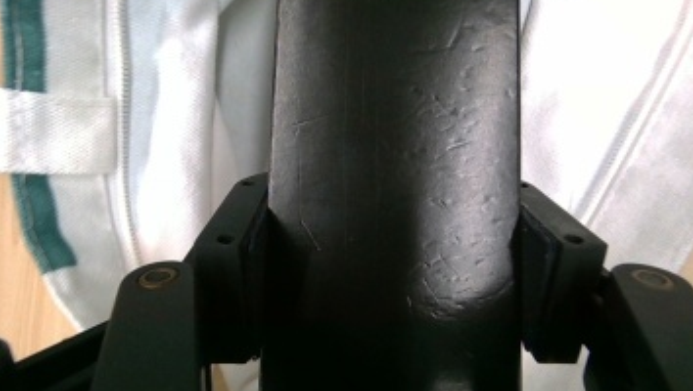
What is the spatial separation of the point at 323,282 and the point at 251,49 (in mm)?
142

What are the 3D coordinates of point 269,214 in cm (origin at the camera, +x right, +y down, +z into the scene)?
(-1.6, 0.4, 8.9)

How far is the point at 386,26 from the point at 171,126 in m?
0.093

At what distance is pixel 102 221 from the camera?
0.140m

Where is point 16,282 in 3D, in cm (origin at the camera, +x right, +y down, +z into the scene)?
(-17.5, 4.6, 22.5)

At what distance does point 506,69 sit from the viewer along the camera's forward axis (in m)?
0.090

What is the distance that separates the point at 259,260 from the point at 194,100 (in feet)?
0.305

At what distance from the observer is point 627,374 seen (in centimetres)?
6.2

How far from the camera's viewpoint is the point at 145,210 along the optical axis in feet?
0.489

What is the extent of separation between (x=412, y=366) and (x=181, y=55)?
0.428ft

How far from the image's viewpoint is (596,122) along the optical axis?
0.498 ft

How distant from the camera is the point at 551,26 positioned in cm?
15.5

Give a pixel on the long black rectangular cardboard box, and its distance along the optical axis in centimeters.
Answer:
(392, 167), 8.8 centimeters

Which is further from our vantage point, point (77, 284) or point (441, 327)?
point (77, 284)

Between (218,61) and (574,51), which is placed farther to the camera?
(218,61)

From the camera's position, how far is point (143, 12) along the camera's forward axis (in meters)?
0.144

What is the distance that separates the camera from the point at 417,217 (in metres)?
0.086

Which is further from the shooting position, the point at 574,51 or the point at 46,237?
the point at 574,51
